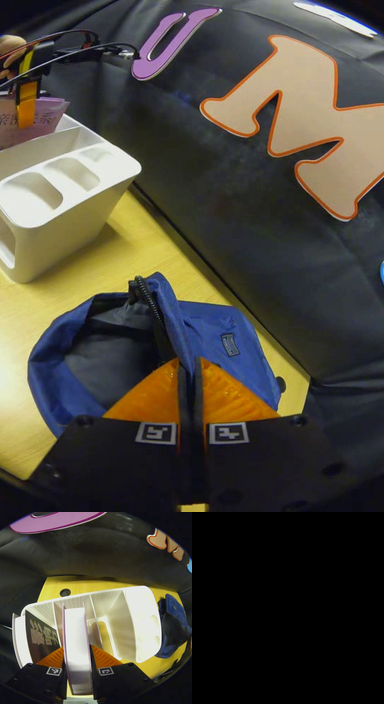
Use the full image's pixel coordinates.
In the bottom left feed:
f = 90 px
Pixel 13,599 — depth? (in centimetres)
roughly 26.2 cm
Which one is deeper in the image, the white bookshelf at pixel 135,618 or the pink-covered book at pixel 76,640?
the white bookshelf
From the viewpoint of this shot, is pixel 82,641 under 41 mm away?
no
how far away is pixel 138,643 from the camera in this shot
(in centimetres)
roughly 16.5 cm
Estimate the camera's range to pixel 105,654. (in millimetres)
roughly 102 mm
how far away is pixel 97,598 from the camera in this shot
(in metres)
roughly 0.187 m
